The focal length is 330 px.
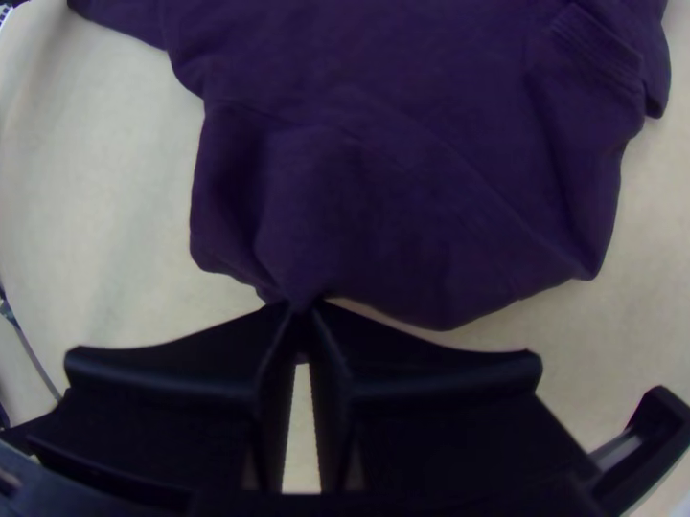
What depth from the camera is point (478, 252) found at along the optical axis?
127 mm

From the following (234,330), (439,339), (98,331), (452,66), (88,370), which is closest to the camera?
(88,370)

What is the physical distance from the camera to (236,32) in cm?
13.4

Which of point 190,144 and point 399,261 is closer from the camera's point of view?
point 399,261

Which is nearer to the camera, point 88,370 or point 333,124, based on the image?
point 88,370

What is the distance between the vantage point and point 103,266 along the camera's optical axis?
18.1cm

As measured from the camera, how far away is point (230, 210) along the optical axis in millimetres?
127

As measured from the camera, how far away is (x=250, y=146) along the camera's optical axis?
0.132 meters

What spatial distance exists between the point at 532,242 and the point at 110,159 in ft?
0.815

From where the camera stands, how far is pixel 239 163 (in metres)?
0.130

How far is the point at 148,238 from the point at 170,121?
0.240 feet

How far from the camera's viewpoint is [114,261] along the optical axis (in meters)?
0.179

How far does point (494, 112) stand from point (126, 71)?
0.235 meters

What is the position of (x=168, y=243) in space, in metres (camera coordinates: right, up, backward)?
(-0.101, 0.007, -0.169)

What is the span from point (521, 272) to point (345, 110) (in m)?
0.102

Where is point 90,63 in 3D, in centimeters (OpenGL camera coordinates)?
(-20.8, 15.7, -17.4)

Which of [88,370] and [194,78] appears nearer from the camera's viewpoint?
[88,370]

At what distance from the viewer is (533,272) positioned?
0.122 m

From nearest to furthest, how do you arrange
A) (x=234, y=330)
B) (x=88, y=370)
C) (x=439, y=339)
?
(x=88, y=370), (x=234, y=330), (x=439, y=339)

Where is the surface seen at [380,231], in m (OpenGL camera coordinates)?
(0.014, 0.010, -0.128)

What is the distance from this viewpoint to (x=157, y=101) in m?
0.164

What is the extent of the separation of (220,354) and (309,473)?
163 mm

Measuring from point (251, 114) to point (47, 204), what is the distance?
218mm
